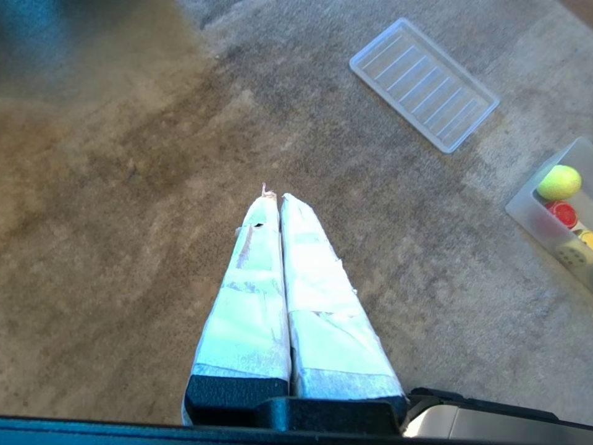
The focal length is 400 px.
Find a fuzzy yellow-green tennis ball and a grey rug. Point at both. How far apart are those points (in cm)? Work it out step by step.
Fuzzy yellow-green tennis ball: at (562, 183), depth ≈ 72.3 cm
Grey rug: at (73, 130), depth ≈ 72.3 cm
Difference in the image plane ≈ 89.3 cm
Depth difference = 72.3 - 72.3 = 0.0 cm
Straight-line distance = √(difference in the image plane² + depth difference²) = √(89.3² + 0.0²) = 89.3 cm
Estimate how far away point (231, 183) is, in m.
0.725
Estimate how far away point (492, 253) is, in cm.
73.6
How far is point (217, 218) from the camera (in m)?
0.704
